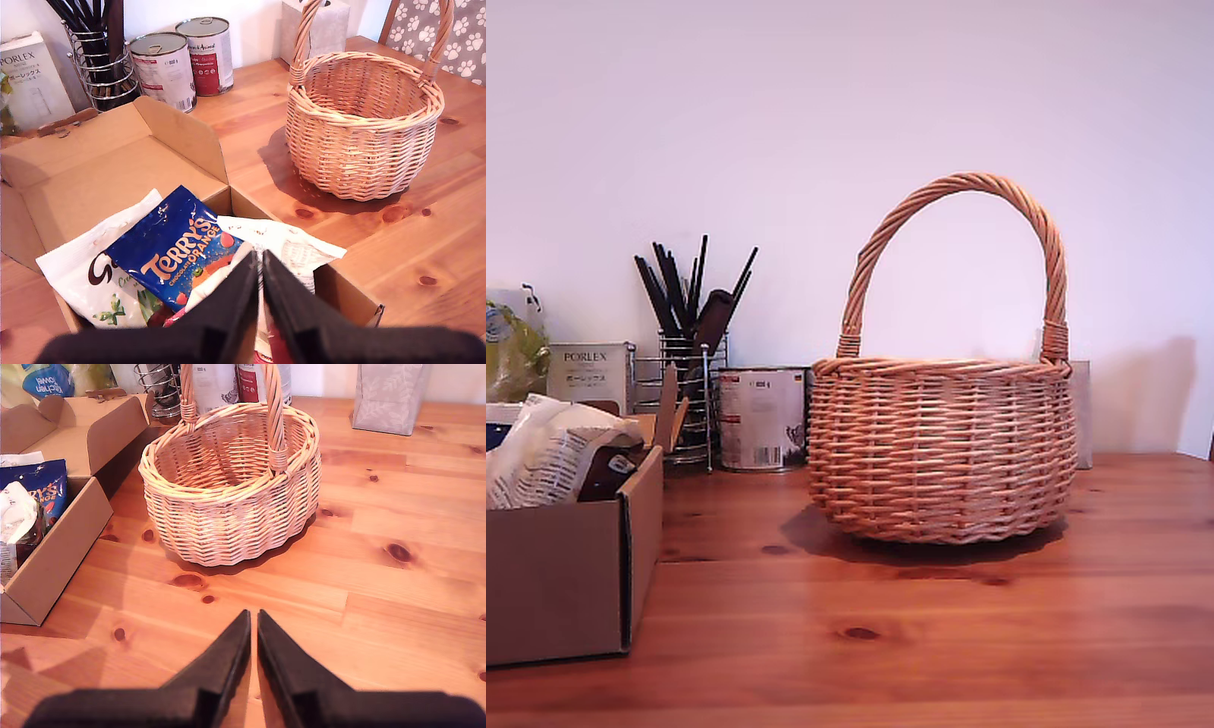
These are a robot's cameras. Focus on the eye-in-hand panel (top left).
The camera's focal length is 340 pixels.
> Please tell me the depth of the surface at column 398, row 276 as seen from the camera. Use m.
0.398 m from the camera.
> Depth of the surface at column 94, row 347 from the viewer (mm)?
Somewhere near 55 mm.
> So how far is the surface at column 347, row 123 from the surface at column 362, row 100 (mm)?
Roughly 188 mm in a straight line.
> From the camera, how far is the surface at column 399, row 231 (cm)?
Maybe 45.6 cm.
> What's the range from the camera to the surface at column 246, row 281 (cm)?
The surface at column 246, row 281 sits about 10.4 cm away.
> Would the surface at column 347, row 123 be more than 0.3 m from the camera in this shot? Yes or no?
yes
